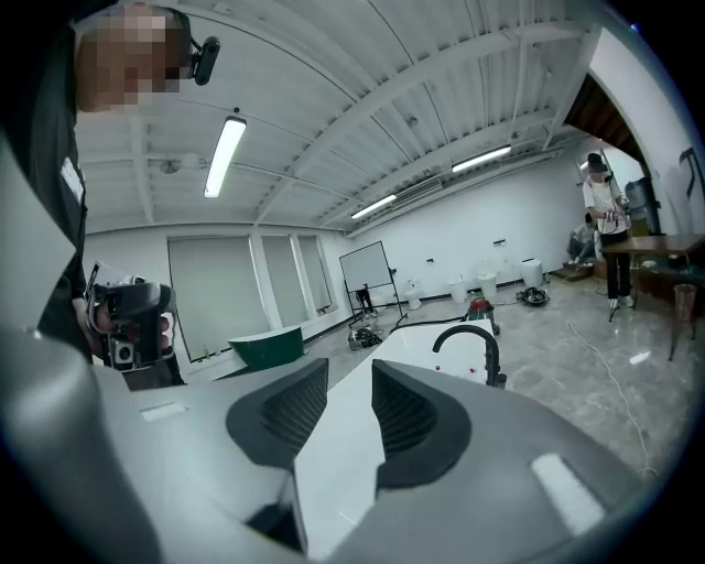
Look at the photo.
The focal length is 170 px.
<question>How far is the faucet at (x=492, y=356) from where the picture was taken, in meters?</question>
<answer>0.39</answer>
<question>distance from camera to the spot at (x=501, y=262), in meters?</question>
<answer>3.27</answer>
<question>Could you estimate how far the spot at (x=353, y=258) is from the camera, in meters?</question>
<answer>4.07</answer>
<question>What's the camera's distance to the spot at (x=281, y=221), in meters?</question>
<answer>3.64</answer>
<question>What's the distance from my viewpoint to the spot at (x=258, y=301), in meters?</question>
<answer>3.31</answer>
